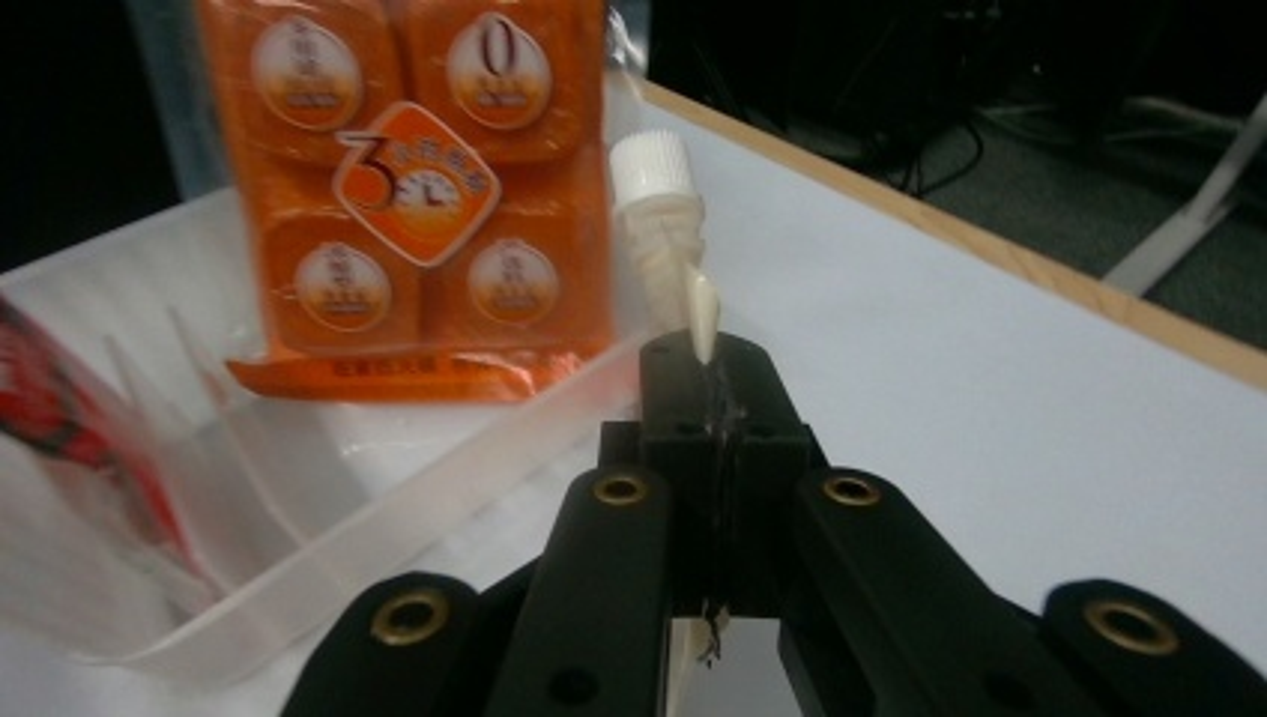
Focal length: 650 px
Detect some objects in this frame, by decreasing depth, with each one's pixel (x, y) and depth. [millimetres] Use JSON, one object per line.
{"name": "clear plastic container", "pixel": [294, 509], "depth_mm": 262}
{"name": "orange snack package", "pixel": [422, 183], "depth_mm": 247}

